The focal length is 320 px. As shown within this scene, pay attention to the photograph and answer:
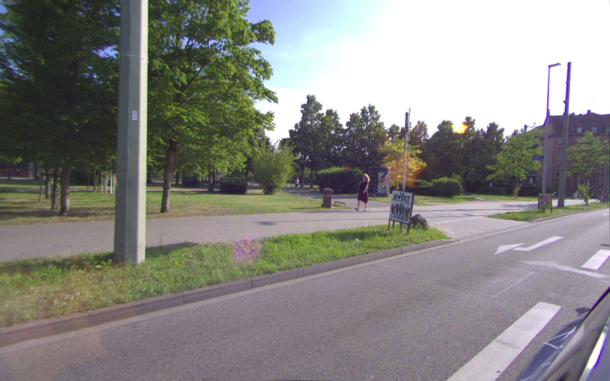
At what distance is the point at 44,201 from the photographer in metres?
13.8

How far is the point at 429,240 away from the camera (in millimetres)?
8127

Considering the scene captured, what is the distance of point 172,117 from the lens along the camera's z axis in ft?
33.7

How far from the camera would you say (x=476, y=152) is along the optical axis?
5599 cm

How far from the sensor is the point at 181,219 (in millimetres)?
9299

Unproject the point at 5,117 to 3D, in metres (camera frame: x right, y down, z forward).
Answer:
(-9.22, -2.07, 9.83)

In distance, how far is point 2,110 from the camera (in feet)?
31.7

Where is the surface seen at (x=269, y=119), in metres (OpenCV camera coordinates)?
(-1.31, -2.68, 13.05)

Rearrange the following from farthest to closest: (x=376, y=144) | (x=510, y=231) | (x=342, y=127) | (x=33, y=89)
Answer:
(x=342, y=127)
(x=376, y=144)
(x=510, y=231)
(x=33, y=89)

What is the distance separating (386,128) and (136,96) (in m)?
55.9

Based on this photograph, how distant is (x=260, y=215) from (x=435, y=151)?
48.9m

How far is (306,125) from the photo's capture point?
5086 cm

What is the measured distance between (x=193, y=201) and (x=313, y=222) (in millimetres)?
8713

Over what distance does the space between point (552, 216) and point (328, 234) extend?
14.8m

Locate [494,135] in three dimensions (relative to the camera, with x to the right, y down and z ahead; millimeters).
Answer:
(34496, -8804, 56331)

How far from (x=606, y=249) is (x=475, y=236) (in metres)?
2.90

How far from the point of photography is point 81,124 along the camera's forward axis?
9.06 metres

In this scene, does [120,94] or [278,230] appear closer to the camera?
[120,94]

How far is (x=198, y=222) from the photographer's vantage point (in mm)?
9014

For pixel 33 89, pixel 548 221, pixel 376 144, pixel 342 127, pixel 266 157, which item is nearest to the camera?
pixel 33 89

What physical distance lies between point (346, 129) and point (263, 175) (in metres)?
32.0

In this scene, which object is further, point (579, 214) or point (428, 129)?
point (428, 129)

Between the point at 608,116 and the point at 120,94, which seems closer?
the point at 120,94
